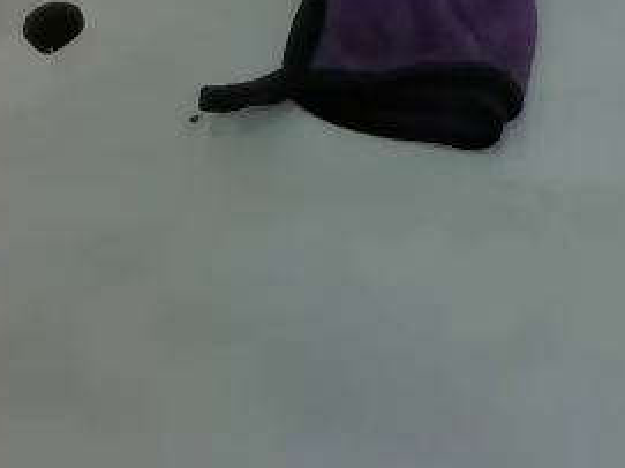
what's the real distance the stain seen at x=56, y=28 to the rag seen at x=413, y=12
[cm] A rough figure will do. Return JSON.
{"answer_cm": 16}
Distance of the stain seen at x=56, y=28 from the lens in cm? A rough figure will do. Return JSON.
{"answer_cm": 62}
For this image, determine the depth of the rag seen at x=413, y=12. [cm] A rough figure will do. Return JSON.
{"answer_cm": 58}
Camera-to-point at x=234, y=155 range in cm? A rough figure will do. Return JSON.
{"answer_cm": 58}
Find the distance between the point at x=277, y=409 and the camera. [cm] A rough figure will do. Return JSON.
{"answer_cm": 51}
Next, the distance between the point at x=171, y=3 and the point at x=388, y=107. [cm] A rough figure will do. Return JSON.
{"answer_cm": 12}
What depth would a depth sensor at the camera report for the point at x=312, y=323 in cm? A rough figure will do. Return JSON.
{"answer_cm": 53}
